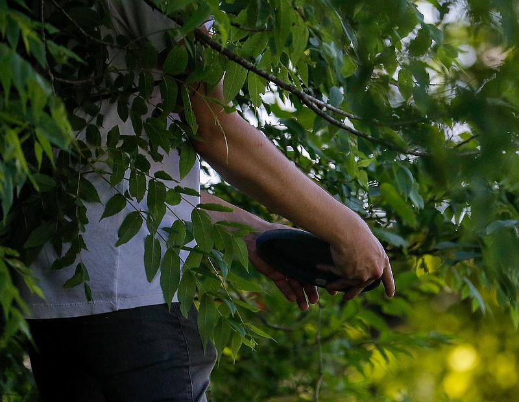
Question: Let me know the depth of the green leaf seen at column 206, row 318.
Answer: ~1.40 metres

Question: Which is the far one, the point at column 152, row 255 or the black disc golf disc?
Answer: the black disc golf disc

Question: Tell me whether the point at column 361, row 107 is closer to the camera than the point at column 103, row 225. Answer yes or no.
Answer: yes

